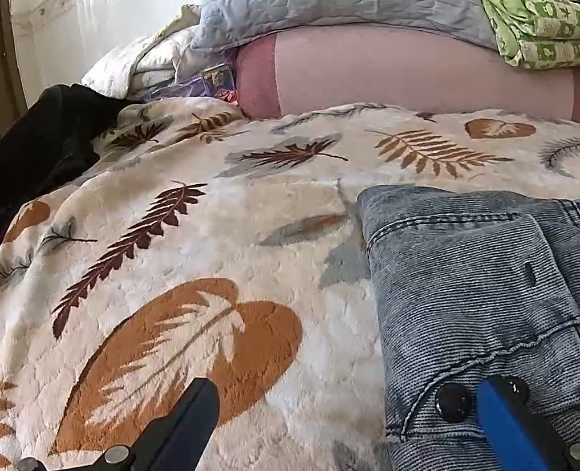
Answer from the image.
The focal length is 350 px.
Q: Of the point at column 348, row 429 and the point at column 128, row 146, which sits deeper in the scene? Tell me briefly.
A: It's the point at column 128, row 146.
Q: What is the range offset of the point at column 396, row 372 behind the point at column 432, row 418? Tell me briefly.
A: The gap is 0.9 inches.
Q: distance the point at column 268, row 70 and the point at column 435, row 70
Tell me briefly.
A: ~12.7 inches
Q: Has the point at column 435, row 70 got more than 40 inches of space between it and the camera? Write 1 for yes and 0 for no.
A: 0
Q: How far from the camera would you say the point at column 268, row 70 is? Tell me briefly.
A: Roughly 25.6 inches.
Q: Estimate depth: the point at column 311, row 225. Tell me briefly.
A: It's about 10.9 inches away.
